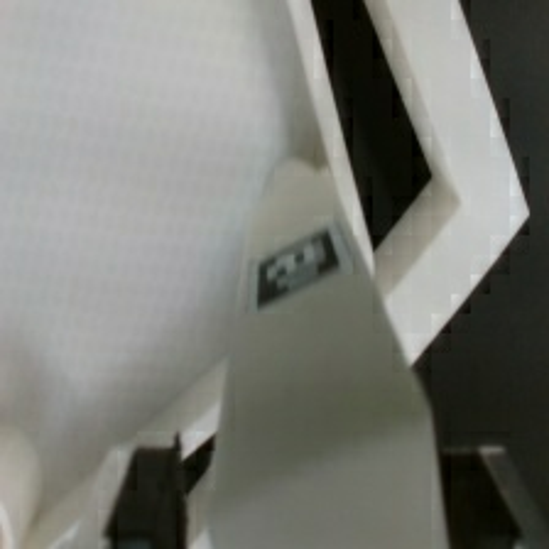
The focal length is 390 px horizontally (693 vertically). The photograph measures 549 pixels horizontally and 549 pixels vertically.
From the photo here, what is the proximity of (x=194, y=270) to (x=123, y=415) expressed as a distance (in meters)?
0.058

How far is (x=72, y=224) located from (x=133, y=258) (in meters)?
0.028

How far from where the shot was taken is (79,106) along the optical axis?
169mm

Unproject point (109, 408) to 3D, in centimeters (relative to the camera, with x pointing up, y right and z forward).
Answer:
(-3.9, -8.5, 19.5)

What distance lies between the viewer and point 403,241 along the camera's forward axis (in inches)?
6.73

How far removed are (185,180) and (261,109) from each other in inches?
1.53

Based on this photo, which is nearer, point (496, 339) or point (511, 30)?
point (511, 30)

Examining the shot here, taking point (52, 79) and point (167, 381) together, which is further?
point (167, 381)

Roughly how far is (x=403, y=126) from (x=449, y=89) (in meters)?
0.028

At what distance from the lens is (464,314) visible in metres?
0.189

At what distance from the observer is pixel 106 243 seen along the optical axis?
0.592ft

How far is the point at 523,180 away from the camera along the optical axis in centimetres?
17.8

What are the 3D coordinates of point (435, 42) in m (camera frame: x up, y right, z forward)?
(0.047, 0.057, 0.142)

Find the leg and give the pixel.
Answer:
[307,368]

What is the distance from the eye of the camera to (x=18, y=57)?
6.50 inches

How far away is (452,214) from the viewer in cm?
15.5

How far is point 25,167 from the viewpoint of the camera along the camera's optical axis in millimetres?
174
